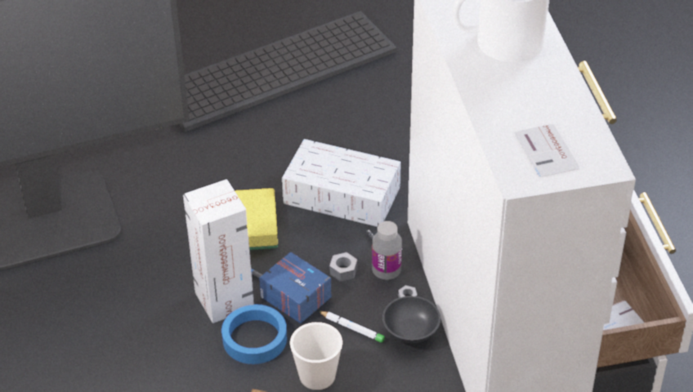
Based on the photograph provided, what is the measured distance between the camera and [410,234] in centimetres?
231.8

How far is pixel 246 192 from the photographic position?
2.343 m

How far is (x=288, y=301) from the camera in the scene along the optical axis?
2.173 m

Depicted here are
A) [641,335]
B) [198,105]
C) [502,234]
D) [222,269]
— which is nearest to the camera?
[502,234]

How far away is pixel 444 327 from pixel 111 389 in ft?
1.658

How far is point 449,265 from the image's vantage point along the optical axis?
2.066m

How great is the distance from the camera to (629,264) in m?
2.130

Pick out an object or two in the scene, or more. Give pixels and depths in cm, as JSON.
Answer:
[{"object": "keyboard", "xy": [282, 68], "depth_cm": 259.9}, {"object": "cup", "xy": [316, 354], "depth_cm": 211.7}]

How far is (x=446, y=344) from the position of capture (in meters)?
2.154

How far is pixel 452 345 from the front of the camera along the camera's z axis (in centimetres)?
213.7

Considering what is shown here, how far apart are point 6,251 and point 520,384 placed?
2.827 feet

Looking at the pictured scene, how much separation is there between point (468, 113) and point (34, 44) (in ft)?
2.246

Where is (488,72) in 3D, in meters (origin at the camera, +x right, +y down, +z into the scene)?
(0.186, -0.162, 1.878)

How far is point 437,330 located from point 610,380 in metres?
0.284

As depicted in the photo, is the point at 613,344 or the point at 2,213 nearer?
the point at 613,344

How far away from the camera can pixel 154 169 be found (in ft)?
7.986

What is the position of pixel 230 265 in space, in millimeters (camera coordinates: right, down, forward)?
(-171, 102, 2120)
